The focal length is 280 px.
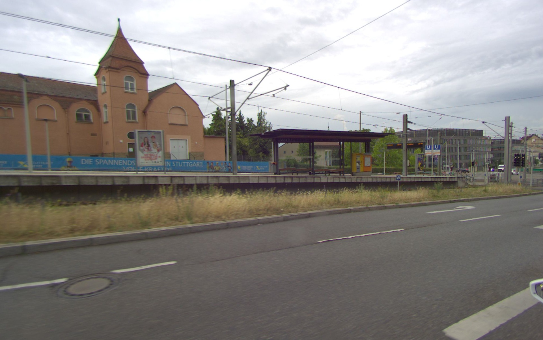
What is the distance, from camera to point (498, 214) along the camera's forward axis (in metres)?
9.98

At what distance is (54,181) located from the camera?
1084 centimetres

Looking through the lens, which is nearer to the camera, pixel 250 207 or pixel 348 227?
pixel 348 227

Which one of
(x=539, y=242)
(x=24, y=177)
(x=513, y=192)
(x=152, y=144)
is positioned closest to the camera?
(x=539, y=242)

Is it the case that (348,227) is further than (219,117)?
No

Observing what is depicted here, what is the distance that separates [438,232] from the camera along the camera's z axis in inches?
273

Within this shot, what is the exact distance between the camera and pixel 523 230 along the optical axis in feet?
23.7

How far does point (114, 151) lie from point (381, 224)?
3738 cm

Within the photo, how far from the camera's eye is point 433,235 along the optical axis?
6553mm

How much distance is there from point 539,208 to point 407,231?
9278mm

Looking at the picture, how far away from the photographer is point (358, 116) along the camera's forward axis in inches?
2077

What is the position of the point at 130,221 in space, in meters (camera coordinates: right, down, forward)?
(-3.47, 1.14, 6.74)

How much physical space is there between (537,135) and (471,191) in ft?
145

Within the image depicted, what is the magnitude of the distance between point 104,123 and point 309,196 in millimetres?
36834

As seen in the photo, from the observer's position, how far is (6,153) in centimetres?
3159

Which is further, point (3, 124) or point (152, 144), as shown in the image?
point (3, 124)

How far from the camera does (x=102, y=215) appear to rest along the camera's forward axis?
660 cm

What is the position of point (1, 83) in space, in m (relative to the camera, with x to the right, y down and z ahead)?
(-32.24, -10.08, 32.97)

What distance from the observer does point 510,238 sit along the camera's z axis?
6.34 metres

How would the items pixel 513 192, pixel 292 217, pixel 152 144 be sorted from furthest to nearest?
1. pixel 513 192
2. pixel 152 144
3. pixel 292 217

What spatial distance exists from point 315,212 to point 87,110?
1568 inches

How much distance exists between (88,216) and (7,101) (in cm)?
3740

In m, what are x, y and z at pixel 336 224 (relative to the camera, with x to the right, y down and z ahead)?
(1.75, 1.40, 7.75)
